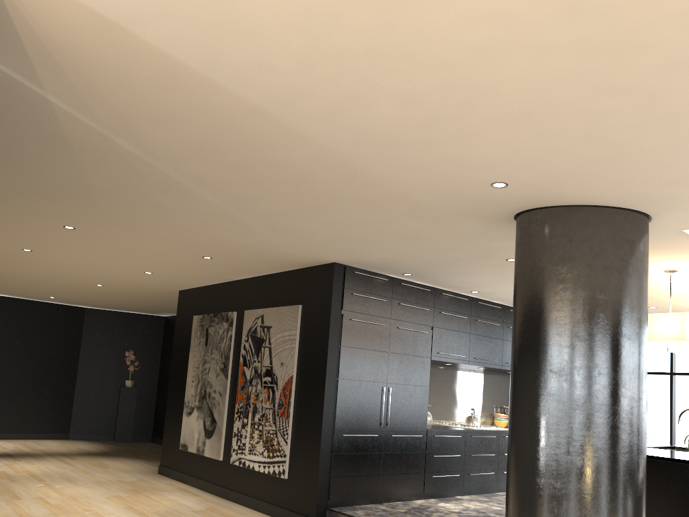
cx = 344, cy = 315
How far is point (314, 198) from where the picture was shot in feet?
13.8

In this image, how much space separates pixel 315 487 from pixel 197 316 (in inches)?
137

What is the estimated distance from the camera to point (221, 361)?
25.3ft

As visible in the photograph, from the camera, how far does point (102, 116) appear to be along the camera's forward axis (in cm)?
310

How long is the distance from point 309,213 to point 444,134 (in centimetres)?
172

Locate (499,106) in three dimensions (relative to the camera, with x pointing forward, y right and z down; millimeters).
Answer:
(2688, 702, -944)

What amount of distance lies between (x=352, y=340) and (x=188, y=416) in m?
3.15

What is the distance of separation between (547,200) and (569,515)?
200 centimetres

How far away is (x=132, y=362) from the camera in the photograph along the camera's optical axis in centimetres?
1274

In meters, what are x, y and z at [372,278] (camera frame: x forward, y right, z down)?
(6.53, 0.31, -0.41)

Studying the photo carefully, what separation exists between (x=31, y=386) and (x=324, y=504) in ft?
27.3

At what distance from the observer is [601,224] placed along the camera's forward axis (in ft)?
12.8

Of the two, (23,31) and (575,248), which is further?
(575,248)

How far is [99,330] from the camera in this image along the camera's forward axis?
12.5 meters

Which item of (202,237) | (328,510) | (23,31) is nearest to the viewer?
(23,31)

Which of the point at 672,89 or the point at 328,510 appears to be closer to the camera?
the point at 672,89

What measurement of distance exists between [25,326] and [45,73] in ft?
34.0

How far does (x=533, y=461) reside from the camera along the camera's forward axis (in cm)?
382

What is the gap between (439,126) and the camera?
2.93m

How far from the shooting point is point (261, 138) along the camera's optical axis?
323 centimetres

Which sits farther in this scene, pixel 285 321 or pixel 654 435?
pixel 654 435

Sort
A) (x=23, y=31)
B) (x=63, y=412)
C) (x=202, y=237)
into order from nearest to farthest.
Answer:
(x=23, y=31)
(x=202, y=237)
(x=63, y=412)

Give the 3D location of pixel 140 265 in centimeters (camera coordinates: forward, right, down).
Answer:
(725, -249, -61)
